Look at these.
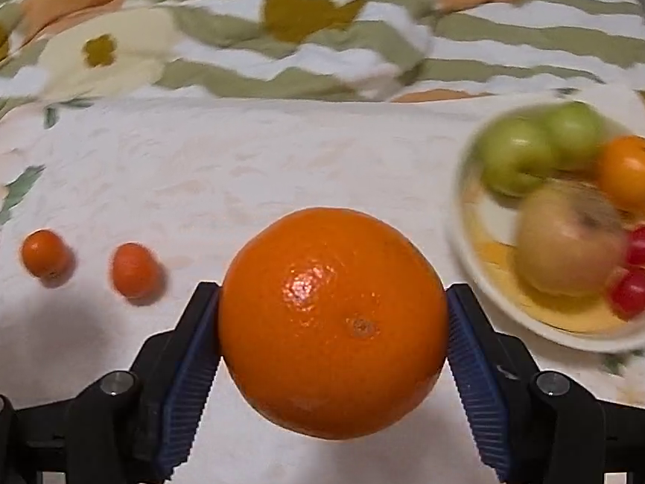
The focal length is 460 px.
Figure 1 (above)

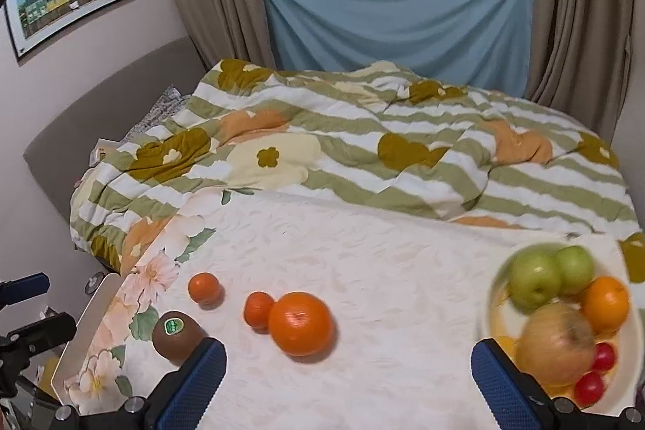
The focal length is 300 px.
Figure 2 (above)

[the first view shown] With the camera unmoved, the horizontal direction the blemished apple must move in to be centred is left.
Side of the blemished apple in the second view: right.
